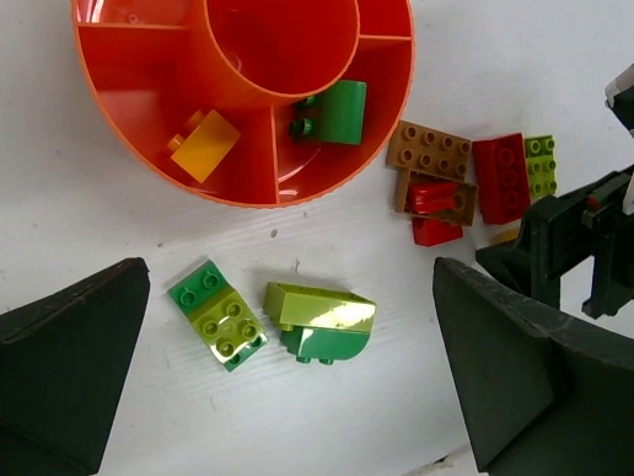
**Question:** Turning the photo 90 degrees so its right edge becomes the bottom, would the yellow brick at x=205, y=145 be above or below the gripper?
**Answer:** above

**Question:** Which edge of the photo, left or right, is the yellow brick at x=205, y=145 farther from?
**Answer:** right

